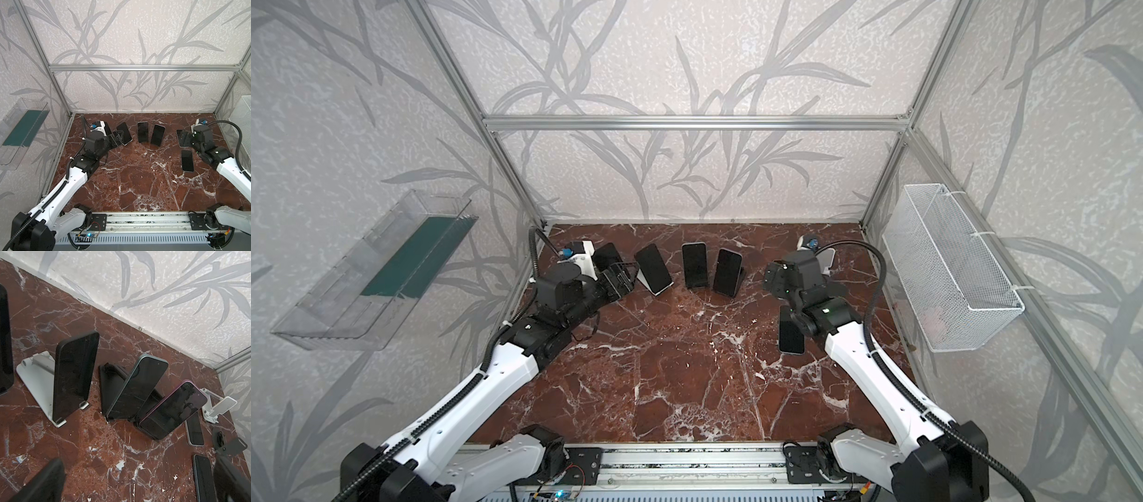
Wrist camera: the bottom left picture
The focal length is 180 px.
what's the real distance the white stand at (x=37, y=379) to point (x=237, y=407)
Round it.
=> 80 cm.
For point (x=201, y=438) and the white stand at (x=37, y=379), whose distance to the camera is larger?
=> Point (x=201, y=438).
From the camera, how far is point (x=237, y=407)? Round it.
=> 78 cm.
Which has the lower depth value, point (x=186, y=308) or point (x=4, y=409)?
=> Point (x=4, y=409).
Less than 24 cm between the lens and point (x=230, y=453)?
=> No.
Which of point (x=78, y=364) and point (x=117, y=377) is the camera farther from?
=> Point (x=117, y=377).
